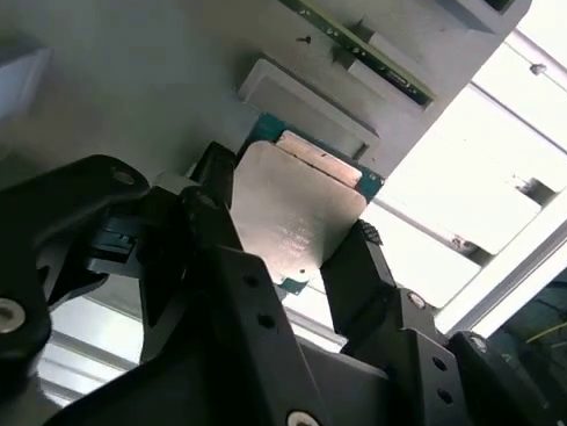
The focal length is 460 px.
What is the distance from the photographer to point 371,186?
5.85 inches

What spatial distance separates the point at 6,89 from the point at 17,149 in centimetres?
3.8

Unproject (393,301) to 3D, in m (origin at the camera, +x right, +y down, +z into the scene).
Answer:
(0.030, 0.024, 0.125)

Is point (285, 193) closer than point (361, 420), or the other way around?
point (361, 420)

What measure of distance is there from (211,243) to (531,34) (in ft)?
0.529

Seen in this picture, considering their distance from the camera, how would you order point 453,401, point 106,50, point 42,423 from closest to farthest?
point 42,423, point 453,401, point 106,50

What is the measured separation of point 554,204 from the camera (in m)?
0.219

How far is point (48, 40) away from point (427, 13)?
5.49 inches

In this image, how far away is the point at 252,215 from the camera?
0.486 feet

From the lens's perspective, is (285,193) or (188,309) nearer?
(188,309)

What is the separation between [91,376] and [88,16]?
194 mm

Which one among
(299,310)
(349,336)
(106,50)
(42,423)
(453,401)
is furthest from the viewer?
(299,310)

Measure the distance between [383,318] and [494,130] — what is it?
120 millimetres

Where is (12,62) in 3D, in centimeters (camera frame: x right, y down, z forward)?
(-9.1, -5.1, 14.9)

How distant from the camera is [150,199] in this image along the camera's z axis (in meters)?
0.112

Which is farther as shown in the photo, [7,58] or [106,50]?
[106,50]

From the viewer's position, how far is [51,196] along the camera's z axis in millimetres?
88

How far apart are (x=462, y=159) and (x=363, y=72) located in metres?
0.076

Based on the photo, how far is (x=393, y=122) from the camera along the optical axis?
0.617ft

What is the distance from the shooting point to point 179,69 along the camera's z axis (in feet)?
0.573

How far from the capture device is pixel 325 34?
0.171 m

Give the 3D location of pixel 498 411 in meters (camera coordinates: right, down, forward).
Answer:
(0.047, 0.043, 0.100)

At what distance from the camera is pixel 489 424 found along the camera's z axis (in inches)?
3.94
